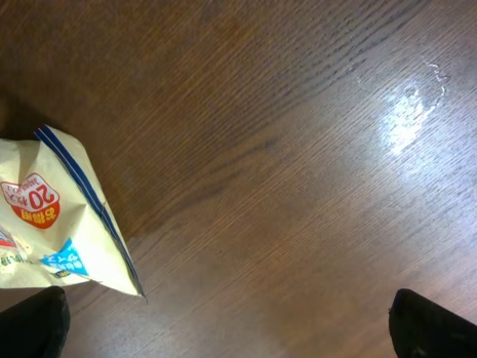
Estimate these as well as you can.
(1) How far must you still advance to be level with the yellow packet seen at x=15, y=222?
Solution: 9.2 cm
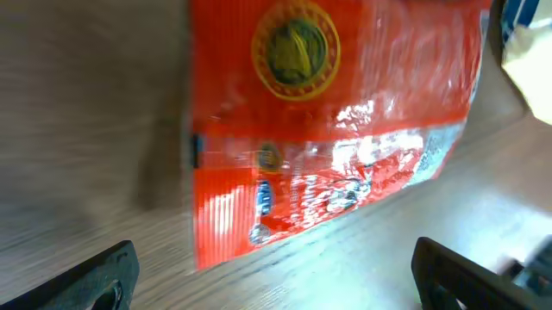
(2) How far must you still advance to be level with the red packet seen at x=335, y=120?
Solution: 3.0 cm
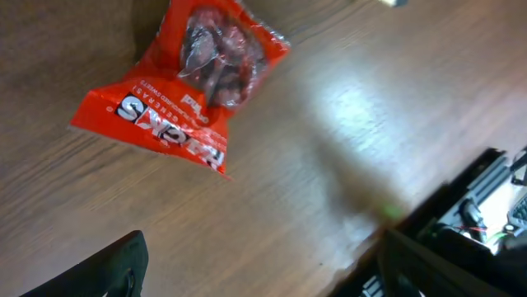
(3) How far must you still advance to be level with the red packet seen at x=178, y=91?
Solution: 12.4 cm
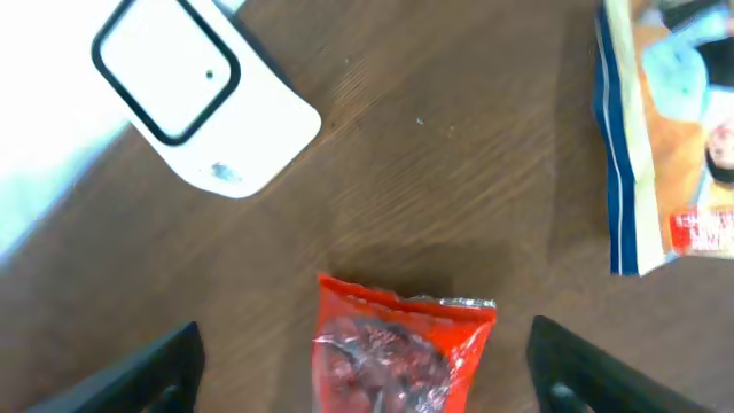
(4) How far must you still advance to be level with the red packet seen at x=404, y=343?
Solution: 8.3 cm
